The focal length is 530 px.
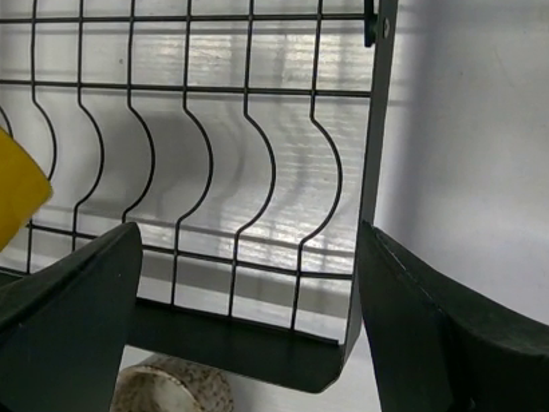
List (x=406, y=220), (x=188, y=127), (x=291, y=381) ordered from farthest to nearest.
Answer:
(x=188, y=127)
(x=406, y=220)
(x=291, y=381)

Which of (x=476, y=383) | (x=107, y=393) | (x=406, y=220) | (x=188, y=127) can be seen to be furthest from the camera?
(x=188, y=127)

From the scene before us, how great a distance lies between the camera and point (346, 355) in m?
0.266

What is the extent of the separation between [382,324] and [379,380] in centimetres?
1.4

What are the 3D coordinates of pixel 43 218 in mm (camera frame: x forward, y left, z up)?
(357, 158, -9)

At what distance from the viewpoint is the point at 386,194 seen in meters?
0.272

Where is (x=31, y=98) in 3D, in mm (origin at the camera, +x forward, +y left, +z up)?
(345, 163, 72)

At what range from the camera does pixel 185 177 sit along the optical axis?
31.3 cm

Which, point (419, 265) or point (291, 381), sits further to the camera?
point (291, 381)

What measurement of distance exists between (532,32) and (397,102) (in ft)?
0.223

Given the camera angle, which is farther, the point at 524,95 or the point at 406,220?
the point at 406,220

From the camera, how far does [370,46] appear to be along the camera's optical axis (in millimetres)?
263

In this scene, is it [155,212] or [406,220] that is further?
[155,212]

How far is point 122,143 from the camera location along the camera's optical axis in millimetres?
325

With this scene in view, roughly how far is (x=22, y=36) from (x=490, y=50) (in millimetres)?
290

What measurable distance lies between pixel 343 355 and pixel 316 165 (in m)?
0.098

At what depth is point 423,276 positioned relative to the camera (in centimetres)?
10.4

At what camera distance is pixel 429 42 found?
25.3 cm

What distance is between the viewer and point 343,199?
28.1cm

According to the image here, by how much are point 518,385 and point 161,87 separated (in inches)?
11.14

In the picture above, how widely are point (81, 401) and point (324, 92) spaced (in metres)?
0.206

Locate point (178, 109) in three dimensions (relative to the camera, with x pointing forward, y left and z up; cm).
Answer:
(30.8, 5.7, 5.7)

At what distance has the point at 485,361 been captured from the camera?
63mm
